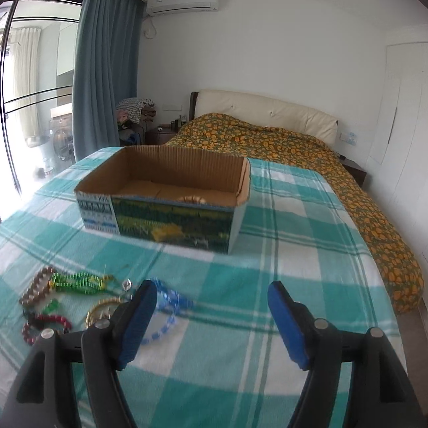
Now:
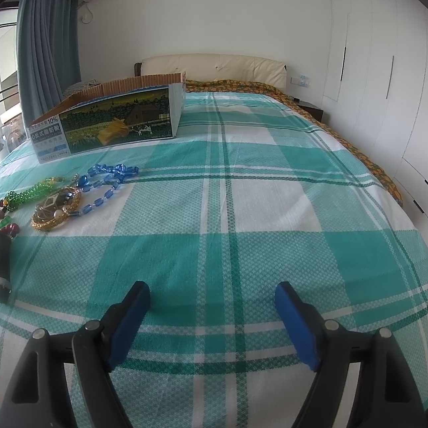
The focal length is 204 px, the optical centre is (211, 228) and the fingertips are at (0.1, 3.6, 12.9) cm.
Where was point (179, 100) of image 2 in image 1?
[240, 220]
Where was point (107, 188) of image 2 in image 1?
[163, 321]
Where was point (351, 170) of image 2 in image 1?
[377, 315]
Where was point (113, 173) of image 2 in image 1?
[168, 300]
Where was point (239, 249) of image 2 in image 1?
[262, 407]
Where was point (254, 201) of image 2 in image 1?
[285, 365]
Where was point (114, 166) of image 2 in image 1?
[169, 287]
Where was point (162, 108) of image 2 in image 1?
[223, 228]
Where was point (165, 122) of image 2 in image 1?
[223, 240]
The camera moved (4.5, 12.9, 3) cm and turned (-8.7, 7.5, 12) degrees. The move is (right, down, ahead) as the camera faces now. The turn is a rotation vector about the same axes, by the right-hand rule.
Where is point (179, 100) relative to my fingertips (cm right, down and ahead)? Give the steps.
Match in image 1: (240, 220)
Lens distortion: too large to triangulate
Depth ≈ 26.2 cm
Right of the camera ≈ -4.8 cm
Down from the camera ≈ -19.4 cm
Offset = (right, down, depth) - fingertips = (-4.8, -19.4, 26.2) - (0.1, 3.6, 12.9) = (-4.9, -23.0, 13.3) cm
Between the fingers? no
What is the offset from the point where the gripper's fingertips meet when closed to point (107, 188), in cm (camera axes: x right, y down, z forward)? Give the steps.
Match in image 1: (163, 321)
Lens distortion: too large to triangulate
Depth ≈ 19.8 cm
Right of the camera ≈ -11.2 cm
Down from the camera ≈ -4.3 cm
Offset = (right, down, depth) - fingertips = (-11.2, -4.3, 19.8) - (0.1, 3.6, 12.9) = (-11.3, -7.9, 6.9) cm
Between the fingers? no
